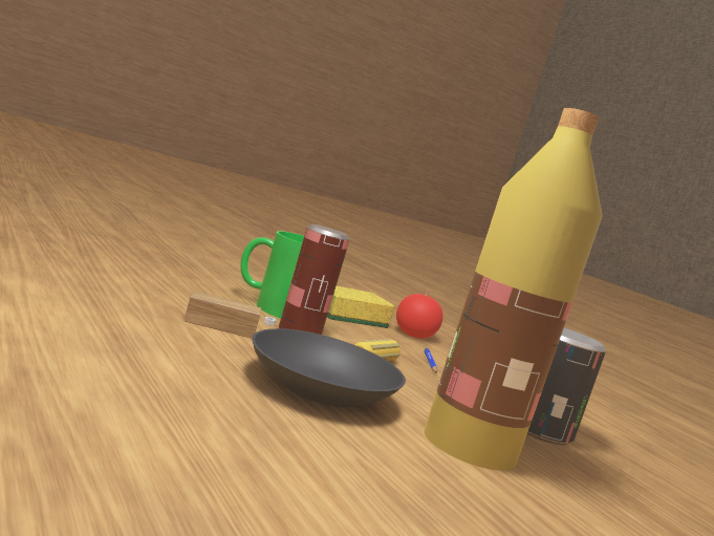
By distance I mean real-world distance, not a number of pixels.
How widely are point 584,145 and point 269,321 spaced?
427 mm

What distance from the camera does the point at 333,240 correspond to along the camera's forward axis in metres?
0.766

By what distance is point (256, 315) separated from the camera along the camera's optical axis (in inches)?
28.92

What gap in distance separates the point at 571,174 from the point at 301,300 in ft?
1.158

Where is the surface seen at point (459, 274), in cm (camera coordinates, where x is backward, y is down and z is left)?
(-200.5, 1.9, -30.9)

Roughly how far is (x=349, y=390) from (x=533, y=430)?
22.9 centimetres

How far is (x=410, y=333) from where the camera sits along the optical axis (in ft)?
3.166

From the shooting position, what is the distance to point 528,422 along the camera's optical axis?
58.1cm

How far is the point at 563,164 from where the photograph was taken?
54.9cm

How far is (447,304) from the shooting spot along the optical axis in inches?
53.95

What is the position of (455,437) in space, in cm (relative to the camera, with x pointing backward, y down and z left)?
(-57.2, 14.6, -8.5)

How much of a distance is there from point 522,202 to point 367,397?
211mm

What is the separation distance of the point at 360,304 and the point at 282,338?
28.5cm

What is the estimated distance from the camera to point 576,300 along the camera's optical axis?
7.438 ft

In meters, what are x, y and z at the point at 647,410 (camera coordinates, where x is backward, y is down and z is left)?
(-0.960, 0.206, -0.419)

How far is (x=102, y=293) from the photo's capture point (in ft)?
2.437

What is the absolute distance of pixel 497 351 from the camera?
0.556 meters

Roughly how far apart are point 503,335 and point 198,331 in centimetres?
32.8
